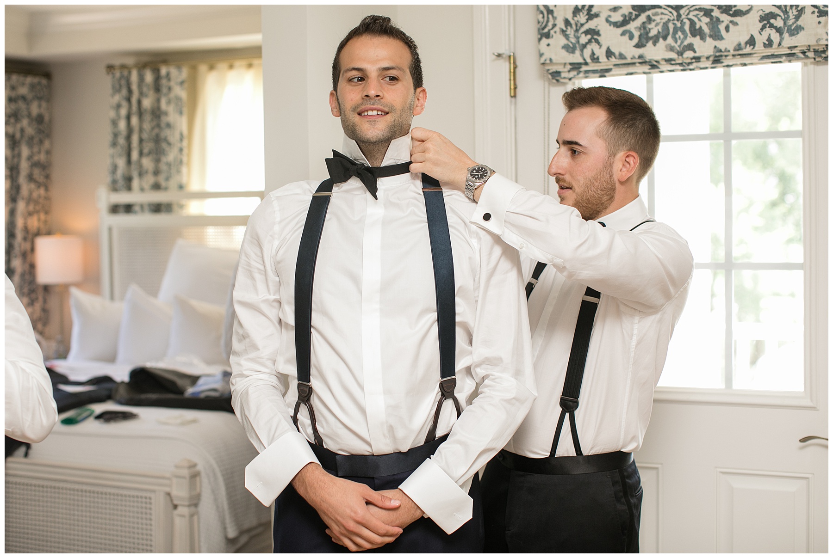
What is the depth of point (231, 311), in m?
2.590
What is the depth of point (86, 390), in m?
2.904
